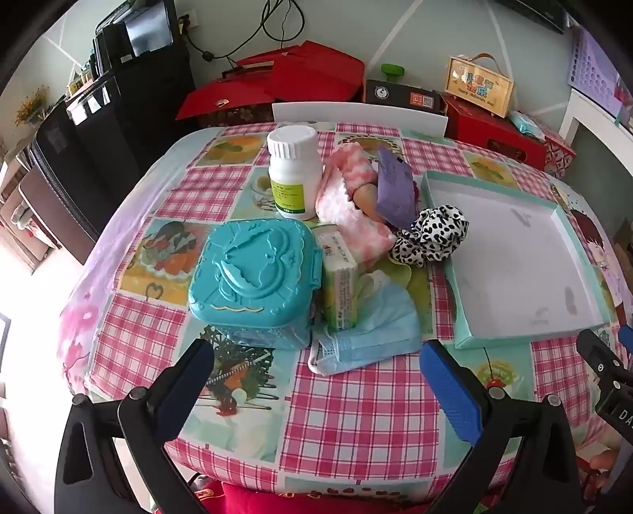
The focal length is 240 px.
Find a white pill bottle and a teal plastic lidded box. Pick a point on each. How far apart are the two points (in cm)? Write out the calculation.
White pill bottle: at (295, 170), depth ≈ 22.5 cm
Teal plastic lidded box: at (249, 276), depth ≈ 14.0 cm
Difference across the image ≈ 10.5 cm
Depth difference = 22.5 − 14.0 = 8.5 cm
Distance = √(difference across the image² + depth difference²) = √(10.5² + 8.5²) = 13.5 cm
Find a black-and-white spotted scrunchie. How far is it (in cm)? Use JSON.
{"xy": [431, 233], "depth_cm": 18.3}
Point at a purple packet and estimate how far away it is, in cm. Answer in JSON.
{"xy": [394, 189], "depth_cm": 24.3}
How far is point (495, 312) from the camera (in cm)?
19.9
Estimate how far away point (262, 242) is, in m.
0.154
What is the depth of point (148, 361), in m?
0.192
